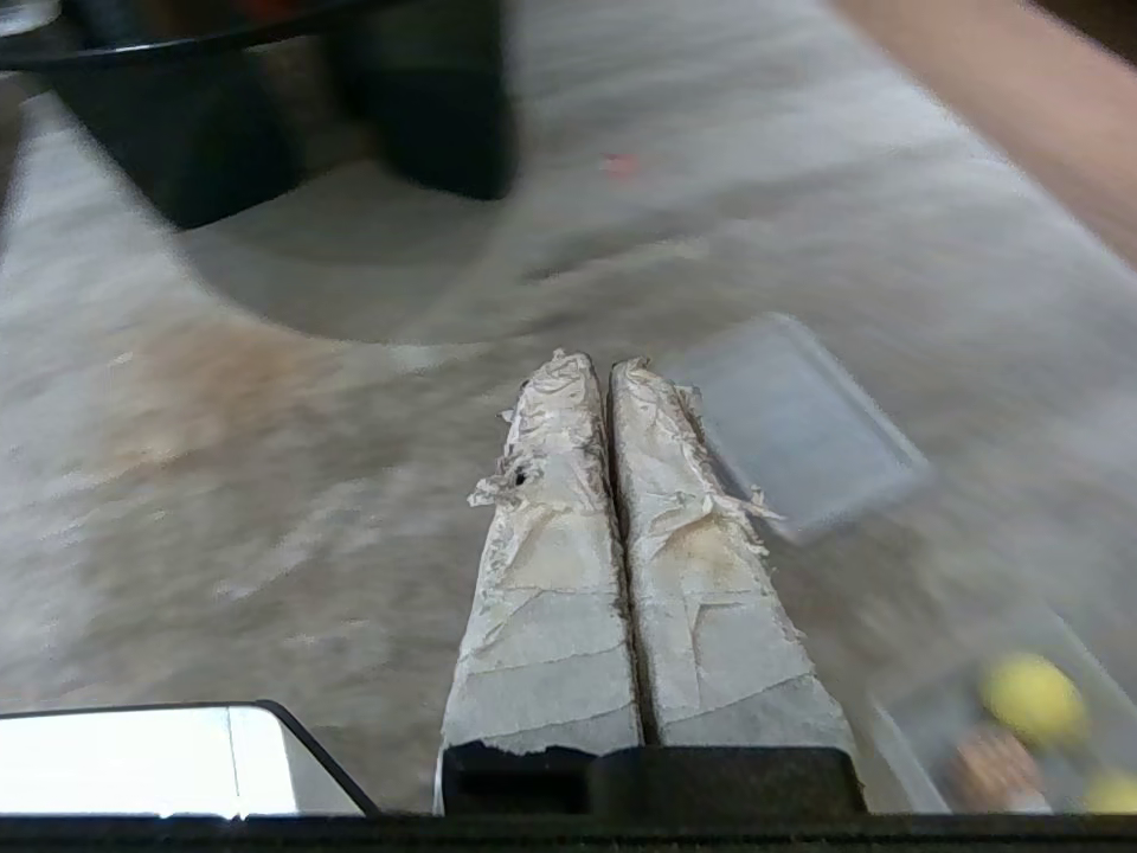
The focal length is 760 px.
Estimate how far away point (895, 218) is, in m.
1.058
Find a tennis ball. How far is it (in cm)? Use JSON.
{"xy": [1030, 694], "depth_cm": 61.9}
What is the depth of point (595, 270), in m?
1.061
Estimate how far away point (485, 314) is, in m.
1.035
